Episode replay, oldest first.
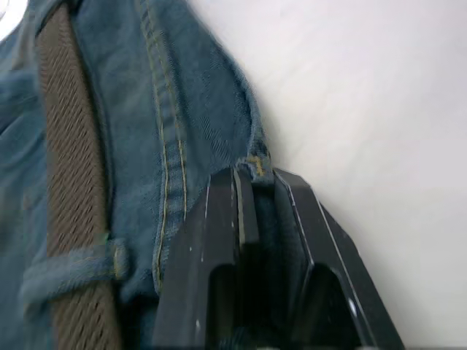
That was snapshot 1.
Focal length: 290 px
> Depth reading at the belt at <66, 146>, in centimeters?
13.0
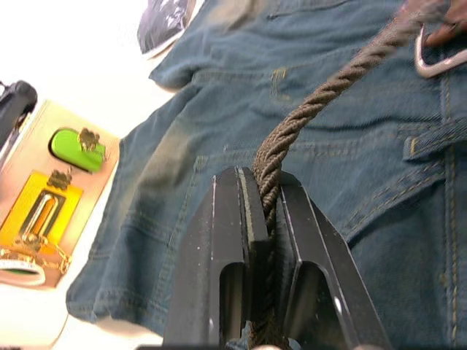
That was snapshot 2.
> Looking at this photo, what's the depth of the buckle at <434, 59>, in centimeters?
16.3
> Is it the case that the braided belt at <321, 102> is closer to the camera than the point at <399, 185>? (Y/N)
Y
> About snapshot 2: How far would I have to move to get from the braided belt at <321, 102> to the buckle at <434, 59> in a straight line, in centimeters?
13.8
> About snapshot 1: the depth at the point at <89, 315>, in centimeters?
8.3
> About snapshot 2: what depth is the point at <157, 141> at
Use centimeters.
37.4
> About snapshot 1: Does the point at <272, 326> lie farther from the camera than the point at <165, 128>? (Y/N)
N
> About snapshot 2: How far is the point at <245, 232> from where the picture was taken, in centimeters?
6.4
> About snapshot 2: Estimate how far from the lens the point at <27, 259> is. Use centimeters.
38.8
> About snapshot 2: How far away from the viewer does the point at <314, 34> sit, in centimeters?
25.6
